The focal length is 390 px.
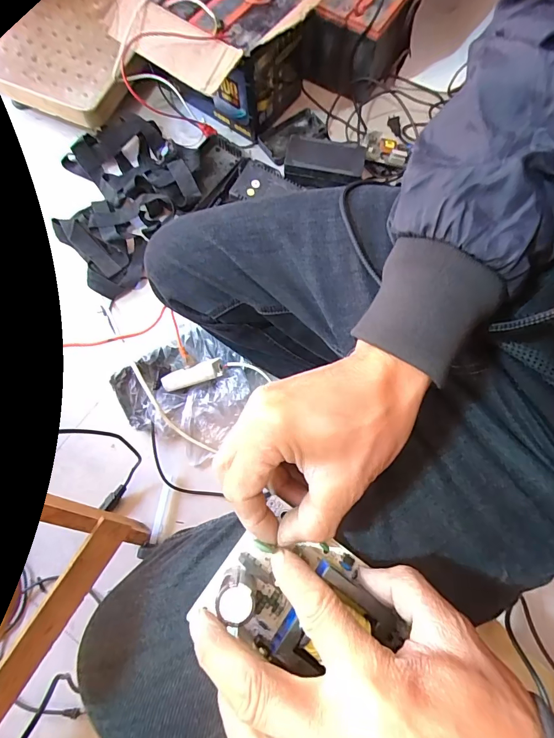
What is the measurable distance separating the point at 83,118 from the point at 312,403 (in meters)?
0.926

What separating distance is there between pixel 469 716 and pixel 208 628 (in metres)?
0.119

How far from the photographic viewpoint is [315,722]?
16.2 cm

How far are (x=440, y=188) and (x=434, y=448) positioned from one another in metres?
0.180

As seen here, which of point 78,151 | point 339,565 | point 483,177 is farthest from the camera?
point 78,151

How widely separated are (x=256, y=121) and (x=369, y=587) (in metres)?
0.913

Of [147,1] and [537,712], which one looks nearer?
[537,712]

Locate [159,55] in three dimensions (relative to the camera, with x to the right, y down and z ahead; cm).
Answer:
(-21.8, -58.2, 72.8)

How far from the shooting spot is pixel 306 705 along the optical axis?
0.167m

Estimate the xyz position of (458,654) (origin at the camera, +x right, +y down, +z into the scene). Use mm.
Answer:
(82, 129, 177)

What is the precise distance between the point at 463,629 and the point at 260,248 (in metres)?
0.363

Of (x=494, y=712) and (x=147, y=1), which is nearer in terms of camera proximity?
(x=494, y=712)

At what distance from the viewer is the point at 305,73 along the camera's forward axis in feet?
2.920

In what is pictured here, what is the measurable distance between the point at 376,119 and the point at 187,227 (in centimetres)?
74.4

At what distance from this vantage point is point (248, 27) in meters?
0.720

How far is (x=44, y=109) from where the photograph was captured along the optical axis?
32.56 inches

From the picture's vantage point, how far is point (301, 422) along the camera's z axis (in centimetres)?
20.9

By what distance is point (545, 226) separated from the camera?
0.213 meters

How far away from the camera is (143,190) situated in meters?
0.824

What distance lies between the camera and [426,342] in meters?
0.217

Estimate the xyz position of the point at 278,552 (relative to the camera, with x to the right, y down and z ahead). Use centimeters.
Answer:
(0.1, 11.1, 23.8)

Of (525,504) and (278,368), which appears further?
(278,368)

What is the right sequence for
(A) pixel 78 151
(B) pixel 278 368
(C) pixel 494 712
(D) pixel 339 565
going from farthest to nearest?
(A) pixel 78 151
(B) pixel 278 368
(D) pixel 339 565
(C) pixel 494 712
